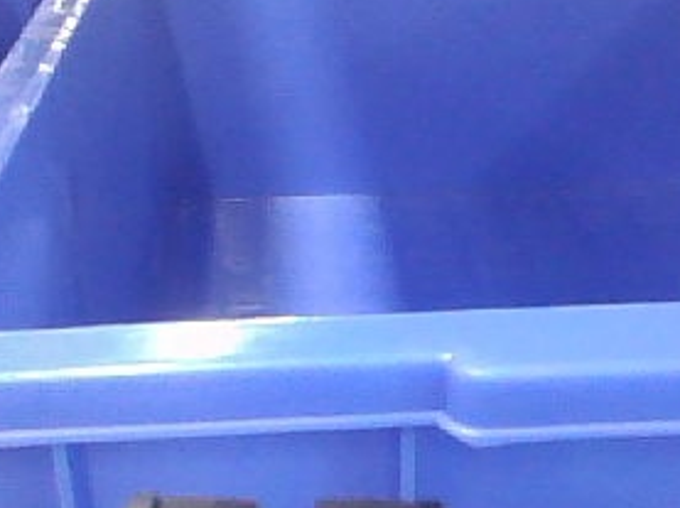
distance camera to the large blue bin located at 229,366: 8.6 inches.
distance camera to the spot at pixel 82,496: 9.2 inches.
distance camera to the spot at pixel 565,114: 26.2 inches.
distance camera to the spot at pixel 506,258: 24.0 inches.
distance camera to the spot at pixel 69,371: 8.6 inches.
distance camera to the spot at pixel 389,438: 9.0 inches.
nearer to lens (the spot at pixel 94,337 / the spot at pixel 123,126): The spot at pixel 94,337.
